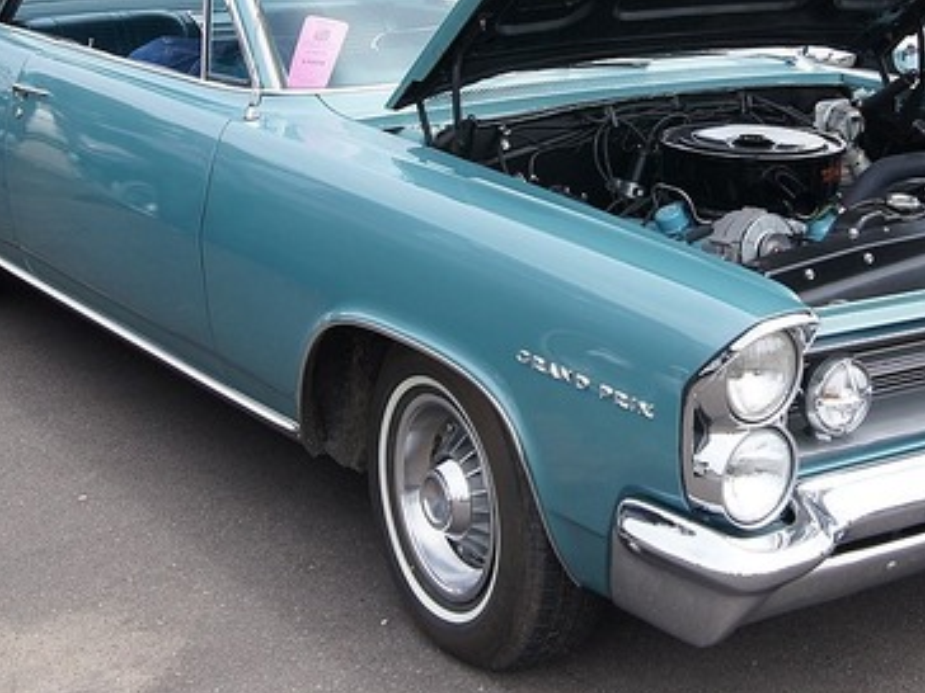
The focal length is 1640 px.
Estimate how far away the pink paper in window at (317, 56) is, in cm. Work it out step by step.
Opposite edges: (328, 17), (303, 89)
Actual span ≈ 18.4 cm
Apparent span = √((328 − 303)² + (89 − 17)²) = 76 px
Depth = focal length × actual span ÷ apparent span = 1640 × 18.4 ÷ 76 = 397.1 cm
